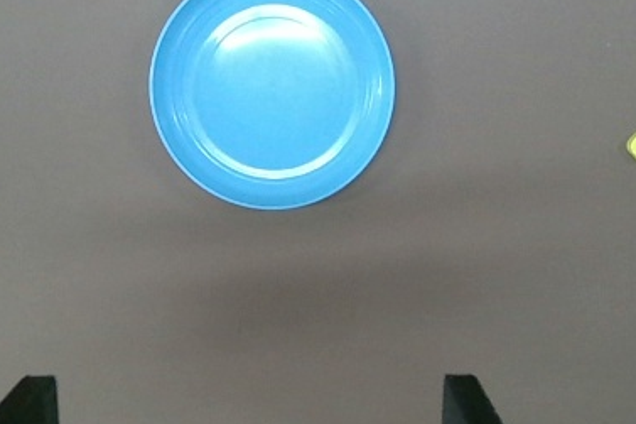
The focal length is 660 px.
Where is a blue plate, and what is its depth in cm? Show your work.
Position in the image: (272, 71)
Opposite edges: (150, 86), (393, 86)
Apparent size = 393 - 150 = 243 px
Actual size ≈ 19.6 cm
Depth = focal length * actual size / apparent size = 660 * 19.6 / 243 = 53.2 cm
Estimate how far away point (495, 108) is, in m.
0.544
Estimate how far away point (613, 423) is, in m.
0.573
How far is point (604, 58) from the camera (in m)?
0.536
